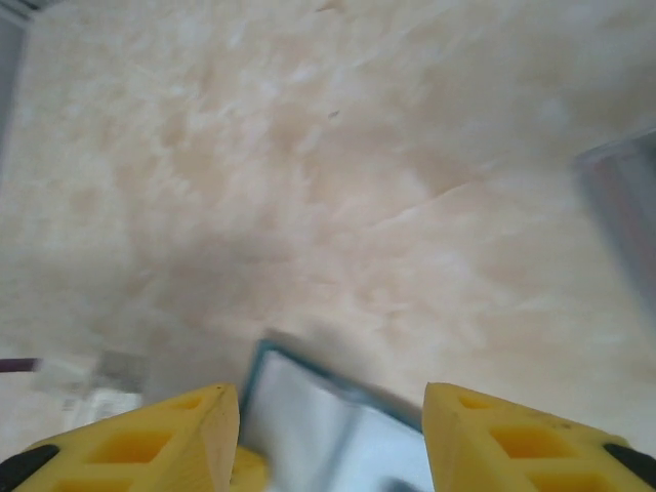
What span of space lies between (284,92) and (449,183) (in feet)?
0.509

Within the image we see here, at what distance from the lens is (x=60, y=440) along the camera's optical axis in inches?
2.62

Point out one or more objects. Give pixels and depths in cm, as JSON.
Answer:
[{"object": "holder", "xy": [308, 414], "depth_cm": 26.6}, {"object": "blurred grey strip", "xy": [620, 186], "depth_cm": 19.9}]

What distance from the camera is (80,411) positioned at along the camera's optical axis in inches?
7.60

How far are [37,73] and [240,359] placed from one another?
514mm

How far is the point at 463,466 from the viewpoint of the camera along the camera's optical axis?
0.223 feet

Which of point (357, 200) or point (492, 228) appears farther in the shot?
point (357, 200)

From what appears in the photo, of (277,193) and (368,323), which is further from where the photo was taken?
(277,193)

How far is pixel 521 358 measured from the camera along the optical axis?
0.210 metres

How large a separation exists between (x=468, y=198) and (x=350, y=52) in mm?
142

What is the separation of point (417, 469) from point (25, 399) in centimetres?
43.4

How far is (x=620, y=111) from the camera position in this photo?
0.204m

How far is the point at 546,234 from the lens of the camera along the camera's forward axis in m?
0.212

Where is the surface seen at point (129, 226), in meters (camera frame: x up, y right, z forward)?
(0.024, -0.192, 0.388)

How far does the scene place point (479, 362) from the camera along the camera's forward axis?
0.219 meters

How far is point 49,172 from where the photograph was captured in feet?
1.576

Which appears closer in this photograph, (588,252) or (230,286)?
(588,252)

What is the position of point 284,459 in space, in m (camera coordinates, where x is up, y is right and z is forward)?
(-0.141, -0.029, 0.269)
